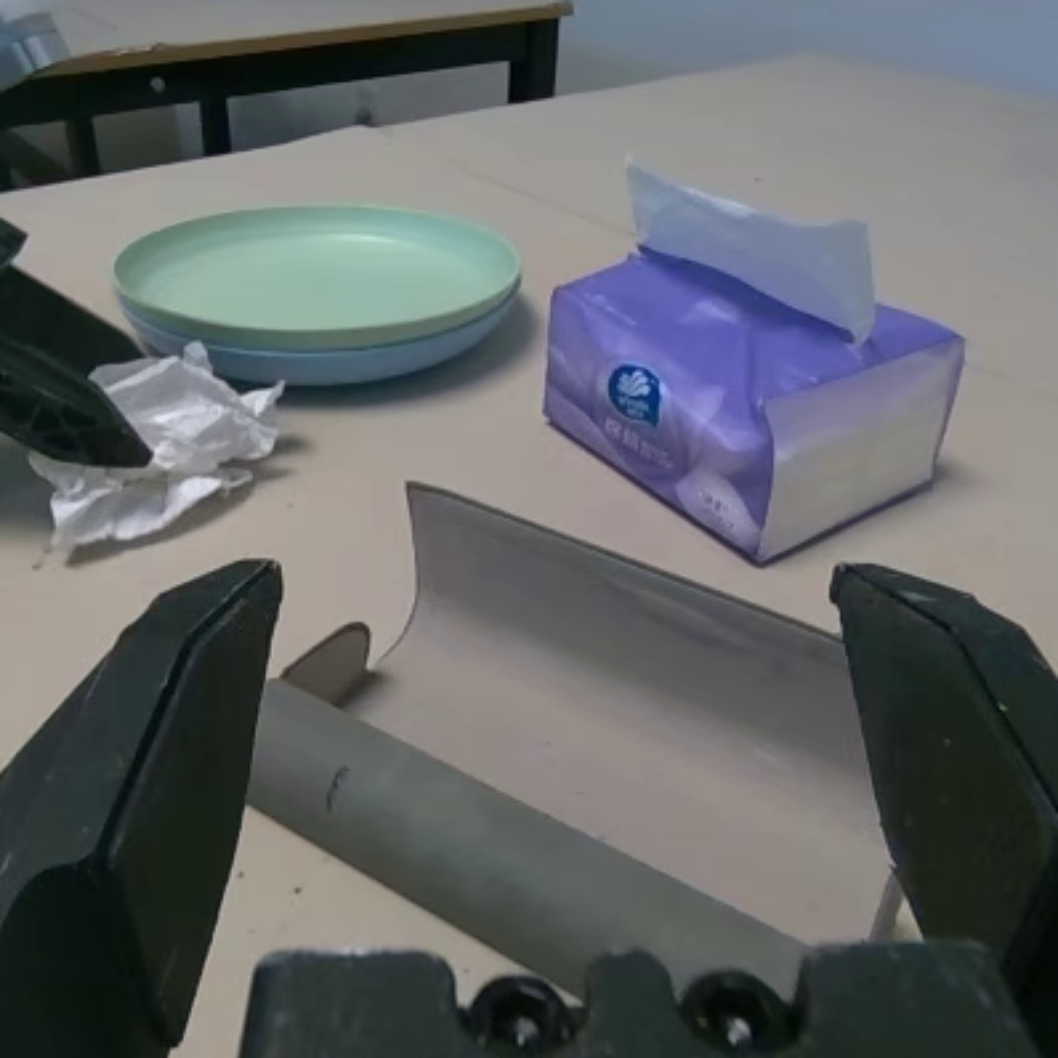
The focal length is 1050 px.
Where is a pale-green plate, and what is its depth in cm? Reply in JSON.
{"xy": [283, 280], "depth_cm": 52.9}
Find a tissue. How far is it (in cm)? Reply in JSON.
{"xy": [200, 429], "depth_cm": 36.0}
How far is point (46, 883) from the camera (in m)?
0.075
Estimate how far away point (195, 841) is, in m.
0.095
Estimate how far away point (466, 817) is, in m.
0.227
